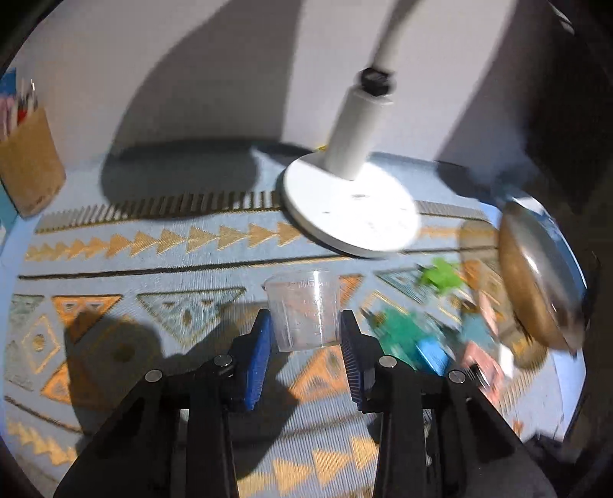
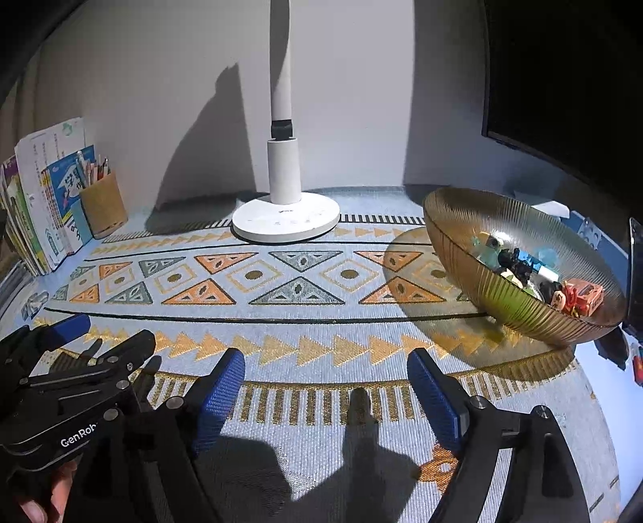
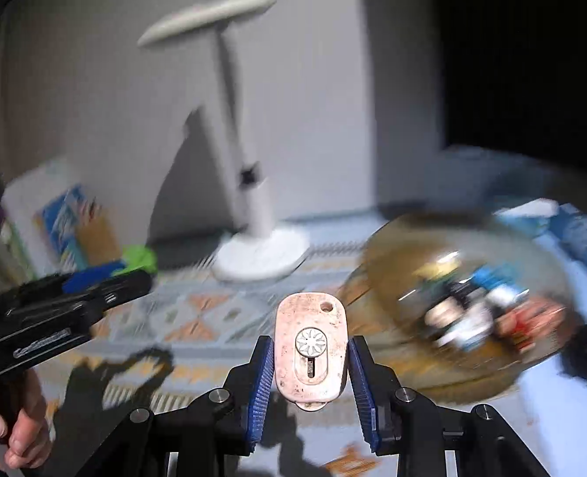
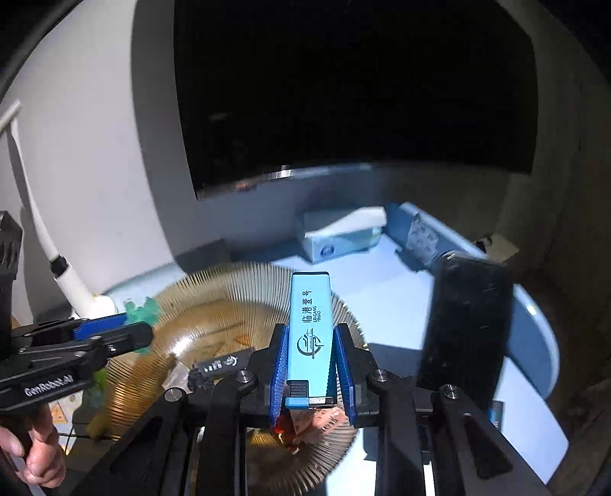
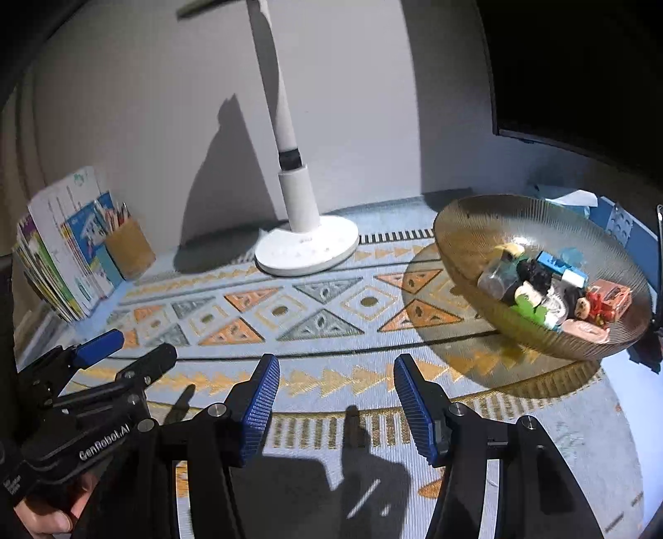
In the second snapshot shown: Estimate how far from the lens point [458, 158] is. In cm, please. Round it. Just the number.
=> 39
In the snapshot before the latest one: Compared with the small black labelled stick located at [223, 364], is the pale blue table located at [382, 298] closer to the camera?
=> No.
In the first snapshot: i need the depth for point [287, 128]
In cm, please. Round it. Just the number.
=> 27
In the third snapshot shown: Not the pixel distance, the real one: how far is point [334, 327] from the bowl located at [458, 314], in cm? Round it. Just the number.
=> 19
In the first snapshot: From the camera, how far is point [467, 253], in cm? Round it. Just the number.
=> 26
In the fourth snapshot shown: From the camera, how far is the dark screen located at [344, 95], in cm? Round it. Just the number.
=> 23
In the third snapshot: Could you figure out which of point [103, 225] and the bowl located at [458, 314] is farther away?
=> point [103, 225]
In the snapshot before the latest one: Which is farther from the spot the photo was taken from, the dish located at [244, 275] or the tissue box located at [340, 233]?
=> tissue box
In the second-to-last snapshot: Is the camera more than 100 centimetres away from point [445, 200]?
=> No.
